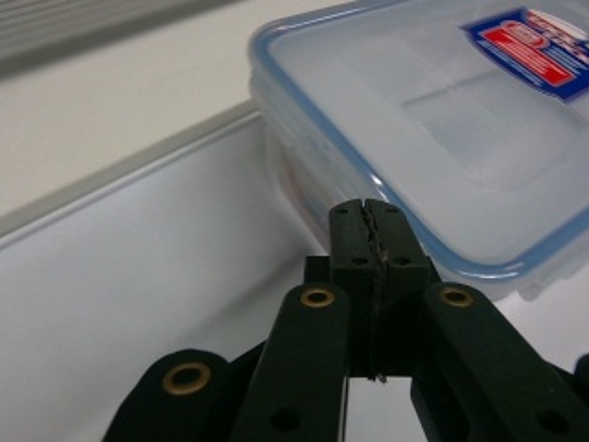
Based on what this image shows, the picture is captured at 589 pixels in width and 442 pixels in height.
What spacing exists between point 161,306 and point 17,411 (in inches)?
2.05

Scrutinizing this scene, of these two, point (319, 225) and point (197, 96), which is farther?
point (197, 96)

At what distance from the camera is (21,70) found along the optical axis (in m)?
0.207

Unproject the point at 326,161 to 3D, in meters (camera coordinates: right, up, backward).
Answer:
(0.012, 0.021, -0.143)

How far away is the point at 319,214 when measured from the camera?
163 mm

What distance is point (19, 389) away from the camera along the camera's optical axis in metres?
0.138

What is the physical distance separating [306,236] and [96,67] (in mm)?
141

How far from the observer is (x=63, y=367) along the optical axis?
0.142 meters

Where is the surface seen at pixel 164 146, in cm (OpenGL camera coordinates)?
(-6.0, 3.5, -19.1)

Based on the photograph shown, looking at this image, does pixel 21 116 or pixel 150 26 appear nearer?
pixel 21 116

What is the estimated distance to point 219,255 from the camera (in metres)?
0.169

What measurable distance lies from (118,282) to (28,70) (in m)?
0.126

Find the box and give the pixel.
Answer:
(488, 129)

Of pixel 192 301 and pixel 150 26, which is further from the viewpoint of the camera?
pixel 150 26

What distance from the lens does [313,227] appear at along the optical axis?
17.3 cm

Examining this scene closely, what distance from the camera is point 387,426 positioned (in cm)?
13.4

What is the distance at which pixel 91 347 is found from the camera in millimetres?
146

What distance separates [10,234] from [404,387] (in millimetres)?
162
